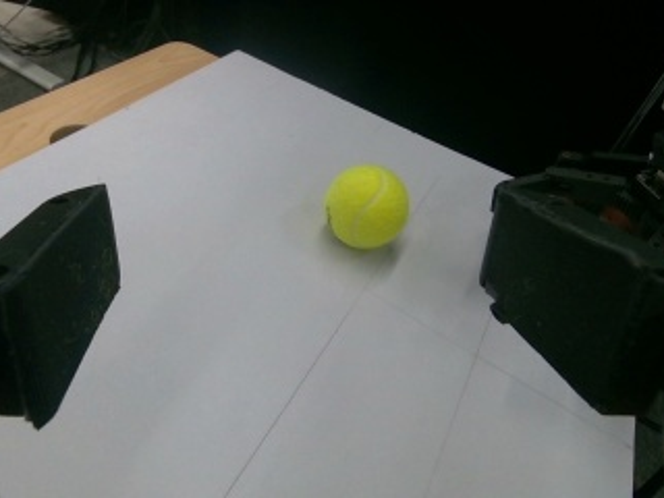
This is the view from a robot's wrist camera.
Prompt: Do you know how wide the tennis ball is? (Unit: cm) A rough figure will do. Tell me briefly.
Response: 6 cm, roughly.

